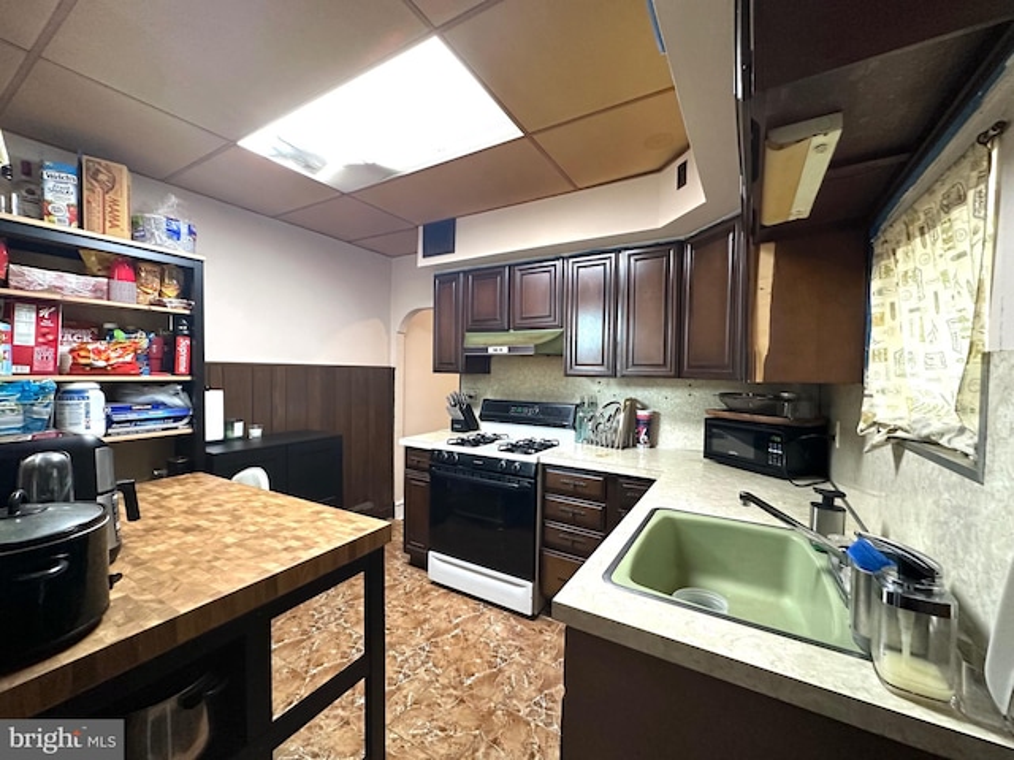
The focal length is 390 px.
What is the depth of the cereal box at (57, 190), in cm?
178.9
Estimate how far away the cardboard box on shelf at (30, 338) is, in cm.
174.5
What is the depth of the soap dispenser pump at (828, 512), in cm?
119.7
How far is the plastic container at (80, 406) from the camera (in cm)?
179.9
